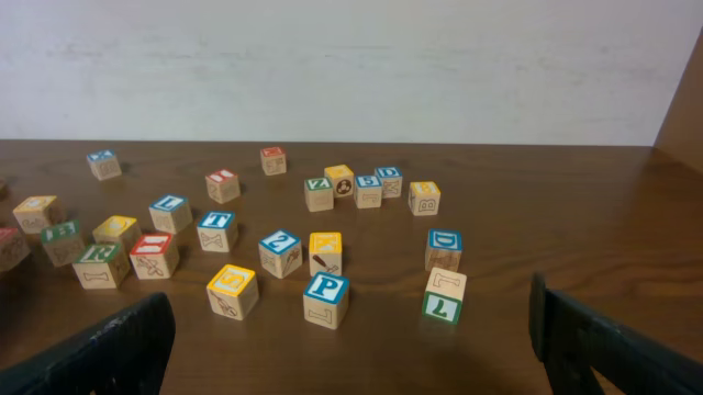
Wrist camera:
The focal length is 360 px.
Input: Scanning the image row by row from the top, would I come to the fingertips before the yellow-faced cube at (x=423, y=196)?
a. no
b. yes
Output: a. no
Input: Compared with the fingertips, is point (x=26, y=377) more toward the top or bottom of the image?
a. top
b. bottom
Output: b. bottom
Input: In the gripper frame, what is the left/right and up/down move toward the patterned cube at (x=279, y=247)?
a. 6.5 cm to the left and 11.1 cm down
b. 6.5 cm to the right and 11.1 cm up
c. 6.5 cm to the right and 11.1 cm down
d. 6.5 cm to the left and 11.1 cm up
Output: a. 6.5 cm to the left and 11.1 cm down
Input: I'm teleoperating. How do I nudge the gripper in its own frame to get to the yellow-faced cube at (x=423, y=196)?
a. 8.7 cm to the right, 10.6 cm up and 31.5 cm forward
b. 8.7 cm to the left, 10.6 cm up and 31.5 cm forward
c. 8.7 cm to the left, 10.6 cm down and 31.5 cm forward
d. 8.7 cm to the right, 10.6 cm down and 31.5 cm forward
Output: d. 8.7 cm to the right, 10.6 cm down and 31.5 cm forward
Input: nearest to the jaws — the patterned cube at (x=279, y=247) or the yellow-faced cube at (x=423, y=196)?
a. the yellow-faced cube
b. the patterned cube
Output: b. the patterned cube
